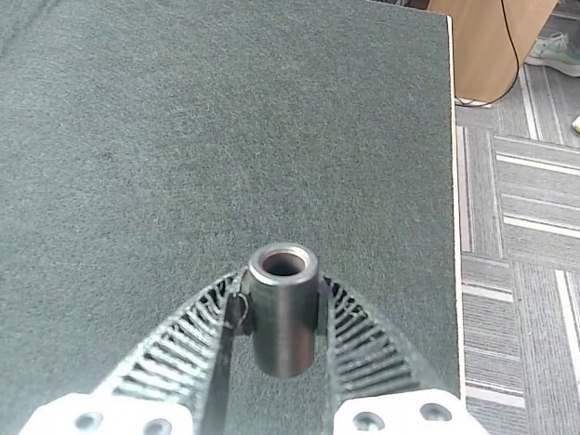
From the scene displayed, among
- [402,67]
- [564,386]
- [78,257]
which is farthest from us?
[564,386]

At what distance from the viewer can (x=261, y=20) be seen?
1.027ft

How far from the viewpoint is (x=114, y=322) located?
0.611ft

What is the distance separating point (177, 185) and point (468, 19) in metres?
1.291

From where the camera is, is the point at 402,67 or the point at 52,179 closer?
the point at 52,179

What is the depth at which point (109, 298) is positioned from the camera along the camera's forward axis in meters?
0.191

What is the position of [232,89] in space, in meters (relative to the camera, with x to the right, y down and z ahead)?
(-0.037, -0.083, 0.272)

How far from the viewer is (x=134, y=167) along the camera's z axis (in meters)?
0.231

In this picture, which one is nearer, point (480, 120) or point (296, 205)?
point (296, 205)

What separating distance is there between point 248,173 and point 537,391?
95.6 cm

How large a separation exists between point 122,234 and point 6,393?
0.080 meters

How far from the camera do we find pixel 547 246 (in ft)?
3.653

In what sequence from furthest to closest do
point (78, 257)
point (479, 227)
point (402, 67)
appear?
point (479, 227), point (402, 67), point (78, 257)

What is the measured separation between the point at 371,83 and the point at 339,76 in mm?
22

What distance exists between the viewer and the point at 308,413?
0.179 m

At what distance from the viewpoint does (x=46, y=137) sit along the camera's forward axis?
237mm

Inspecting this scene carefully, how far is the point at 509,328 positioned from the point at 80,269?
1.019m

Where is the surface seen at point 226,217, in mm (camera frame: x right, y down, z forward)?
(-33, 0, 220)

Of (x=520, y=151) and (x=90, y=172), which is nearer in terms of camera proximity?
(x=90, y=172)

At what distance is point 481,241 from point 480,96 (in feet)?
1.929

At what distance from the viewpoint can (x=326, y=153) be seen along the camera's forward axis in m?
0.249

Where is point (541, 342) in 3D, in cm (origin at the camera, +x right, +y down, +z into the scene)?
(57.0, 28.3, 97.0)

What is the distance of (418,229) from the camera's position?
8.93 inches
